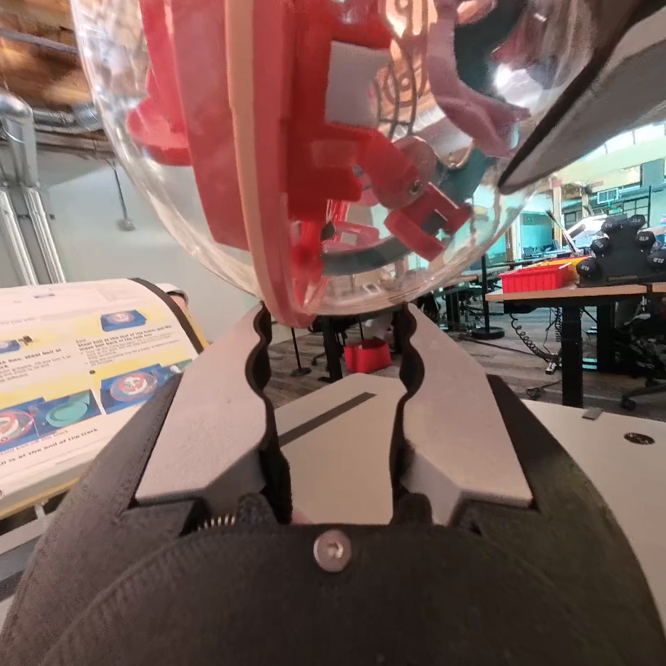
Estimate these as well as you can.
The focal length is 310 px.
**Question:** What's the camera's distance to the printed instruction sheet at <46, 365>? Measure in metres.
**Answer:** Approximately 0.400 m

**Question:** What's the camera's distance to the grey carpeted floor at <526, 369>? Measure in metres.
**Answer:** Approximately 2.585 m

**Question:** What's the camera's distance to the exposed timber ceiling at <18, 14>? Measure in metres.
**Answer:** Approximately 2.139 m

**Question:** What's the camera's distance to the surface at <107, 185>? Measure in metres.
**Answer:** Approximately 3.939 m

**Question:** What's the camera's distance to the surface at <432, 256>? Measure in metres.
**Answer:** Approximately 0.086 m

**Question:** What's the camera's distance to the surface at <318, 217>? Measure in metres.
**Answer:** Approximately 0.069 m

